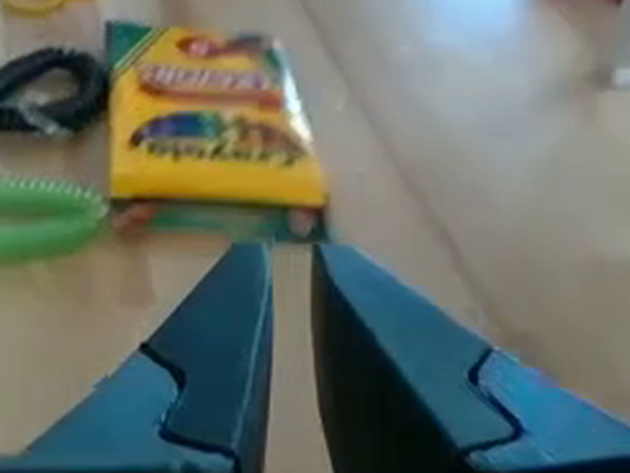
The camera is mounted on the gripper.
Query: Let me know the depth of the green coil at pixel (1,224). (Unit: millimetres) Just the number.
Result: 236
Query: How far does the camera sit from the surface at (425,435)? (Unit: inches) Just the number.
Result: 2.6
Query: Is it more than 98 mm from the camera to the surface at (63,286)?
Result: Yes
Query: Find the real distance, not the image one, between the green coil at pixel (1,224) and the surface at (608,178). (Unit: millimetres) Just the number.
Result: 228
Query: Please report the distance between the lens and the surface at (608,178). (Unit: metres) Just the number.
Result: 0.337
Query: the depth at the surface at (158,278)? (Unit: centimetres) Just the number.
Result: 24.1
